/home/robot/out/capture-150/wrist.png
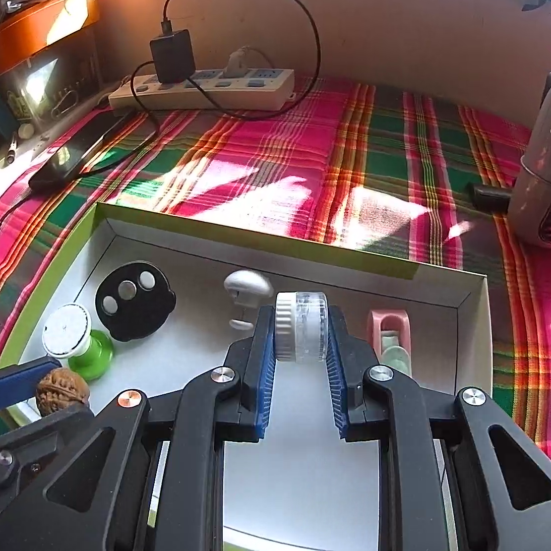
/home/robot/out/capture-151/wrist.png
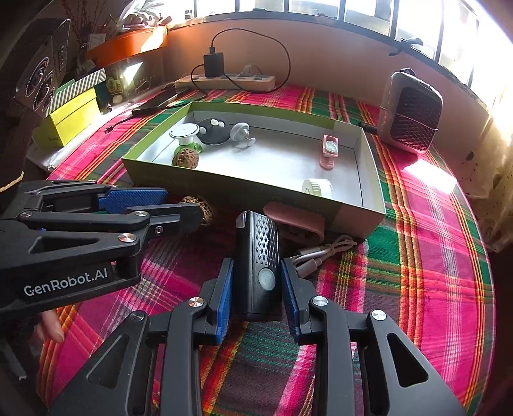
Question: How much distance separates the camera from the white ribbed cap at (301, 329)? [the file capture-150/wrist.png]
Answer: Close to 102 mm.

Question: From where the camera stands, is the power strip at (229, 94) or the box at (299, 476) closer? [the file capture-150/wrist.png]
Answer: The box sits closer.

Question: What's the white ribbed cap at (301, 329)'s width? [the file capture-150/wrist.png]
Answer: Something like 19 mm.

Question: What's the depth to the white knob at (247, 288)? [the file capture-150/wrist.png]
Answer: It's 146 mm away.

